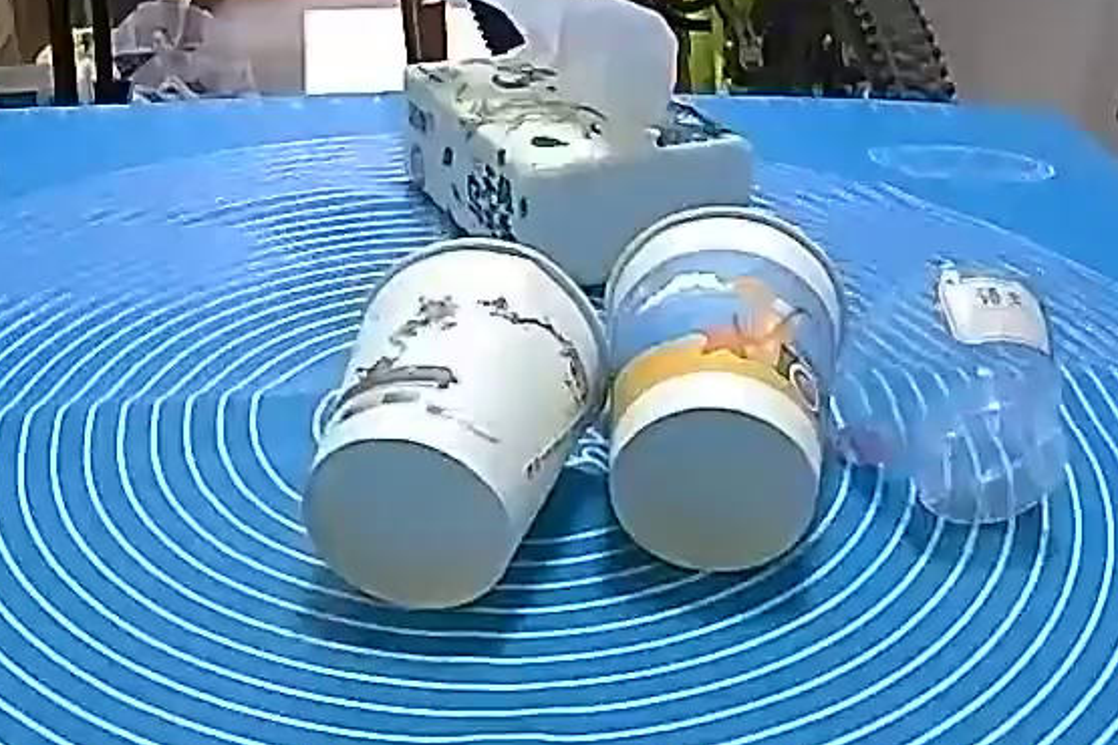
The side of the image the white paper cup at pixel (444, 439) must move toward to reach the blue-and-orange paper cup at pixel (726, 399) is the right.
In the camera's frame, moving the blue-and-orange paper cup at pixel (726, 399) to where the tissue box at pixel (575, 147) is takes 22 mm left, 101 mm up and 149 mm forward.
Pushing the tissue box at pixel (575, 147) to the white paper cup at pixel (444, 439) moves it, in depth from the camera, closer
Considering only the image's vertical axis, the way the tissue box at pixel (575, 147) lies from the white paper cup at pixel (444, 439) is up.
